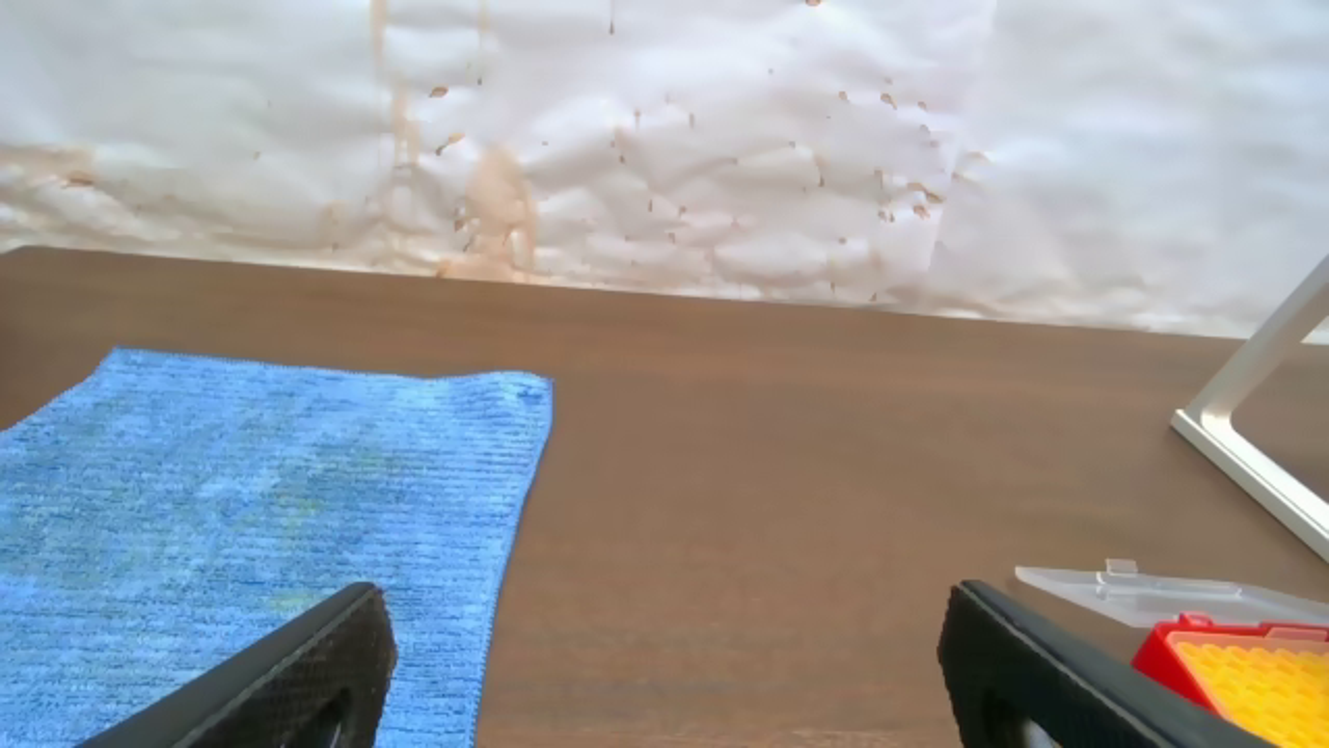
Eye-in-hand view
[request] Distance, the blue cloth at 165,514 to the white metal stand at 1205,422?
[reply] 641 millimetres
